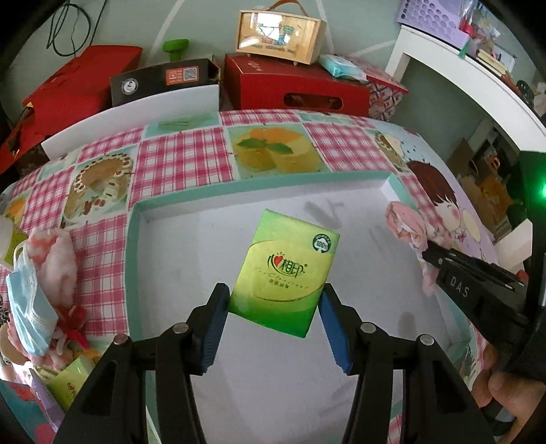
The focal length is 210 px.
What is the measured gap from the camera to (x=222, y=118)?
0.278 meters

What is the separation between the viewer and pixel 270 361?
0.138 meters

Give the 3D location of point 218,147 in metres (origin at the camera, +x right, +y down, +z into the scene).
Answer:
(-0.068, -0.112, 0.246)

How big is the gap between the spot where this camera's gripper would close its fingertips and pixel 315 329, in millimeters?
59

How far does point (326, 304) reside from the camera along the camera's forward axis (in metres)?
0.097

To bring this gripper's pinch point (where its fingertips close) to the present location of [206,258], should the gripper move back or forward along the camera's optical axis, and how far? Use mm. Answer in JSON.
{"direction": "forward", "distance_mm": 42}

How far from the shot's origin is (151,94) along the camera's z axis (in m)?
0.256

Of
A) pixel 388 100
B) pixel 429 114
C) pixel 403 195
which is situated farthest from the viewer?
pixel 429 114

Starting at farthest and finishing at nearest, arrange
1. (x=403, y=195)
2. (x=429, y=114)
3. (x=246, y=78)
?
(x=429, y=114) → (x=246, y=78) → (x=403, y=195)

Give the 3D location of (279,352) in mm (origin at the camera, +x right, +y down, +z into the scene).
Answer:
(5, 90, 142)

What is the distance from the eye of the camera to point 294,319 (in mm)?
101

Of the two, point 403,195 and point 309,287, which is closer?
point 309,287

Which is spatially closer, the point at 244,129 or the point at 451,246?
the point at 451,246

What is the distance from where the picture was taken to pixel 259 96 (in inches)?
13.82

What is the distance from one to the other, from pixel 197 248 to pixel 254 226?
0.183 feet

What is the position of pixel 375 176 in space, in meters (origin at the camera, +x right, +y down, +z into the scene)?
(0.127, -0.072, 0.229)

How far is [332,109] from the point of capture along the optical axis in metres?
0.413

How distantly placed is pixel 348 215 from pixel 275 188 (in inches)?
3.35

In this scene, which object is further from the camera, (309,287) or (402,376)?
(402,376)

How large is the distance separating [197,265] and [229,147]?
16.0 cm

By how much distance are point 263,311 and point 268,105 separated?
1.321 feet

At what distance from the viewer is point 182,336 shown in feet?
0.220

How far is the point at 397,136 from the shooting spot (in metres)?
0.343

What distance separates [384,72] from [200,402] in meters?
0.885

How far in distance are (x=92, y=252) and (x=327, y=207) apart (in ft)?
0.844

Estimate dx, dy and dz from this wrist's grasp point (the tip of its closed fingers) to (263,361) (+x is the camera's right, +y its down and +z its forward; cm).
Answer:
(-0.6, 6.0, 0.7)

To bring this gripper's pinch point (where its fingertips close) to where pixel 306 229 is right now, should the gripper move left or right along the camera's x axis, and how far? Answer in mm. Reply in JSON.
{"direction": "right", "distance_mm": 19}
